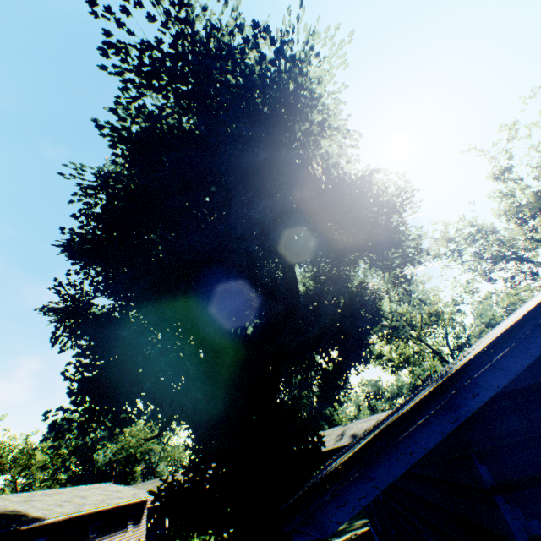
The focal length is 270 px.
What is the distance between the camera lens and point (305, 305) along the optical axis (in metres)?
22.3

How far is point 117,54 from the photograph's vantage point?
9.12m

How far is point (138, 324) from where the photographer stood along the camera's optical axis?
15.9 m

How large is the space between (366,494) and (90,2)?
46.2 feet

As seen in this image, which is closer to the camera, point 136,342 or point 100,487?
point 136,342

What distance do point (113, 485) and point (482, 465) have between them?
40.0 meters

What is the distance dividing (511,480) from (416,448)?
851mm

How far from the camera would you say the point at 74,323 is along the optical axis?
1998 centimetres

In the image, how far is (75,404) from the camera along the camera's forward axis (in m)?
17.4

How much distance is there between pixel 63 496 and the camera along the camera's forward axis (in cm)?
2280

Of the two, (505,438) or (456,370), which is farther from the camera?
(505,438)

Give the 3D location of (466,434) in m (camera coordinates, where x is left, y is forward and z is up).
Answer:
(-1.39, 1.92, -1.16)

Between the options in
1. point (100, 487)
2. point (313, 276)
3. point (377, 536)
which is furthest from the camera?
point (100, 487)

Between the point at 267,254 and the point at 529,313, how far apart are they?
11.5 meters

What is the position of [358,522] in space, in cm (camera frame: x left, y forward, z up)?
(-578, 1769, -1650)

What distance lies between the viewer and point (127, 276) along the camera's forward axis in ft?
51.4

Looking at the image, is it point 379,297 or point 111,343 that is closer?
point 111,343

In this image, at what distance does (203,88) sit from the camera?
432 inches

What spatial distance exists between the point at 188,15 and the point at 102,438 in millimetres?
20619

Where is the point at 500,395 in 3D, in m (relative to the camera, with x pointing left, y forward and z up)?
(-1.71, 2.00, -0.92)

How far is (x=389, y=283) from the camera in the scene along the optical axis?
17188 millimetres

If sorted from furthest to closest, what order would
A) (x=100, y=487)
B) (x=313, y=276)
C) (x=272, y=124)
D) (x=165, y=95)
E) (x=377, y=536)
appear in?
(x=100, y=487) > (x=313, y=276) > (x=377, y=536) > (x=165, y=95) > (x=272, y=124)

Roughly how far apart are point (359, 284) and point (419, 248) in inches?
286
